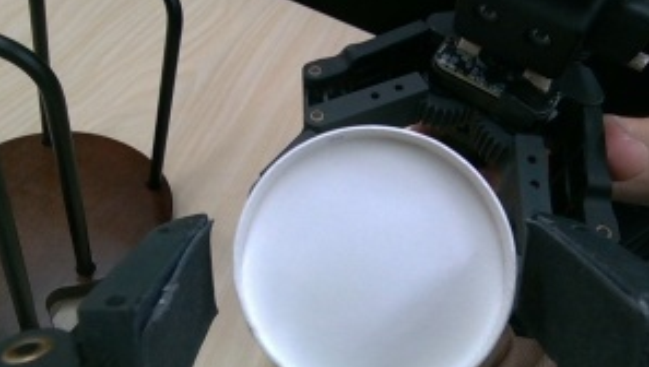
Give me the depth of pixel (593,280). A rough figure will do. Write numbers in words.
Answer:
Seventy-six millimetres.
Depth estimate for pixel (75,38), please. A rough figure will do. Write numbers in words.
Answer:
Three hundred sixty-two millimetres.
Along the viewing direction, how far away is pixel (191,184)? A rough figure will do. Write numbers in words.
Answer:
Two hundred ninety-four millimetres.
Is pixel (595,90) further away from the camera than pixel (173,25)?
Answer:
No.
